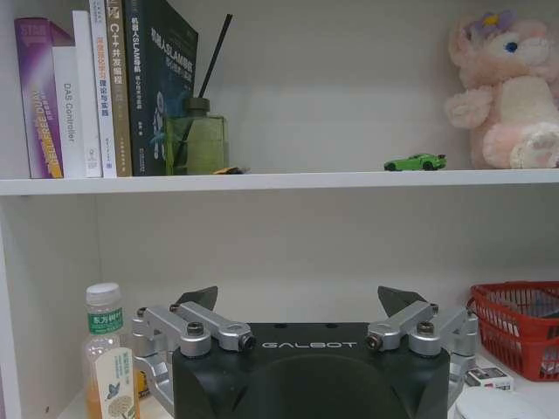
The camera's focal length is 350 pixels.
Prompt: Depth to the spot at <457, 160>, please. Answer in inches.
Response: 26.6

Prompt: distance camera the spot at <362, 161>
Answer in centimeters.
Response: 66.3

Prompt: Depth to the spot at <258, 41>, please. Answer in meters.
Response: 0.626

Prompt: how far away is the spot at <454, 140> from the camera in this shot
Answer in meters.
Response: 0.670

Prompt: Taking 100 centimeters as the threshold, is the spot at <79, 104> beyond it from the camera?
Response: no

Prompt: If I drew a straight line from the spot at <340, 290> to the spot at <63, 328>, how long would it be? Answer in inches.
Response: 18.9

